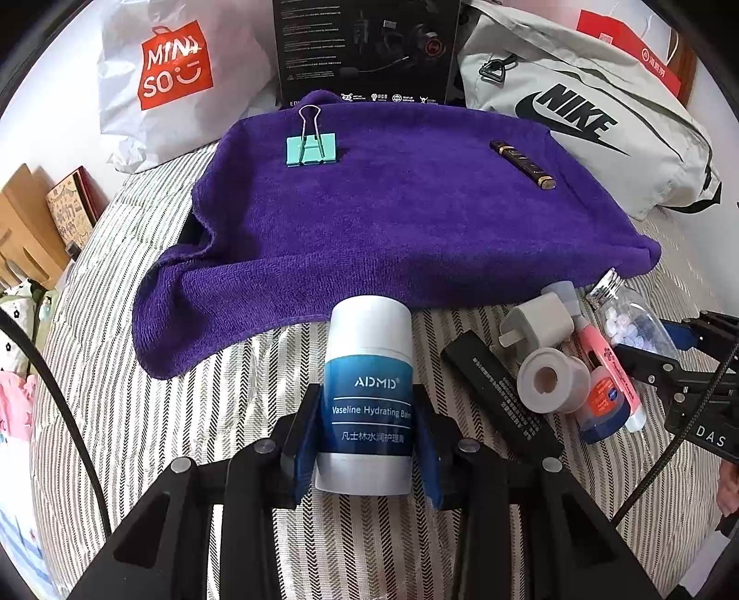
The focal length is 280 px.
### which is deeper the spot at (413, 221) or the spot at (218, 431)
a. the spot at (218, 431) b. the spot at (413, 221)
b

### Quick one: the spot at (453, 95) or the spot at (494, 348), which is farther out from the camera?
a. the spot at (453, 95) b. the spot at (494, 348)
a

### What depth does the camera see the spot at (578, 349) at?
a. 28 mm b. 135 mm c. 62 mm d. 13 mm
b

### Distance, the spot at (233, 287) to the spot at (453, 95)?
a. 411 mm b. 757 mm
a

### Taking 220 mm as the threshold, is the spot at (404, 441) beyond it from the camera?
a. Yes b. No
b

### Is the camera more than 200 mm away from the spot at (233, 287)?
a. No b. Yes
a

